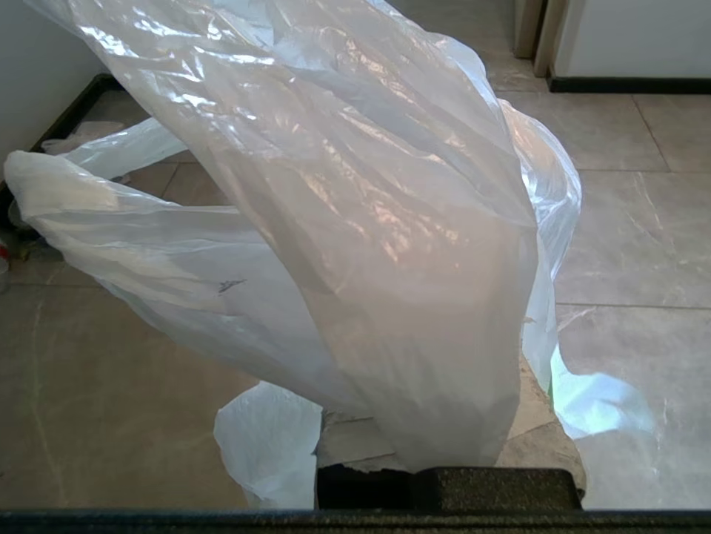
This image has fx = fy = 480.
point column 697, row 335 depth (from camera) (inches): 32
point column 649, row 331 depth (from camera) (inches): 33
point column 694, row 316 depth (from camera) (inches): 33
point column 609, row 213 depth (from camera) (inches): 41
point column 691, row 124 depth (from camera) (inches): 49
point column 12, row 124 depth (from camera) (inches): 47
